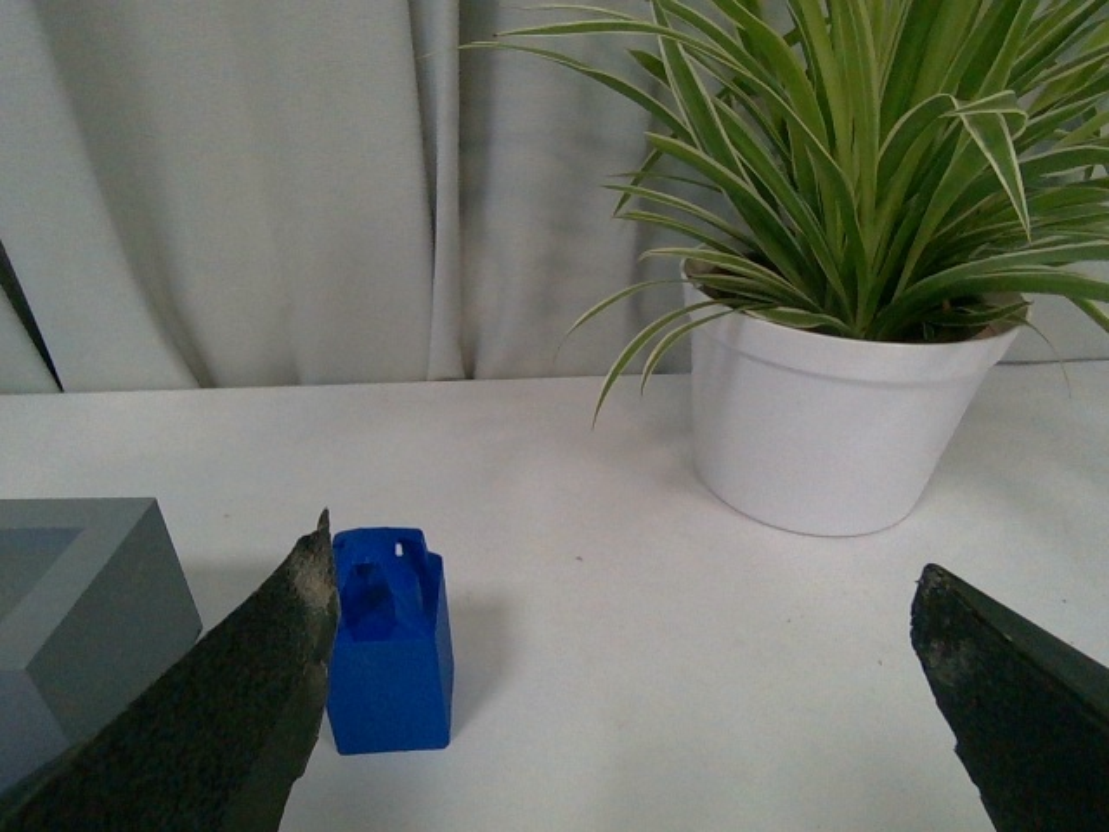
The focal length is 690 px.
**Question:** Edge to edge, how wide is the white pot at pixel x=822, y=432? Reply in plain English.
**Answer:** I'd say 14.3 cm.

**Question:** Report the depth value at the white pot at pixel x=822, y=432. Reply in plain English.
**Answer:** 36.2 cm, roughly.

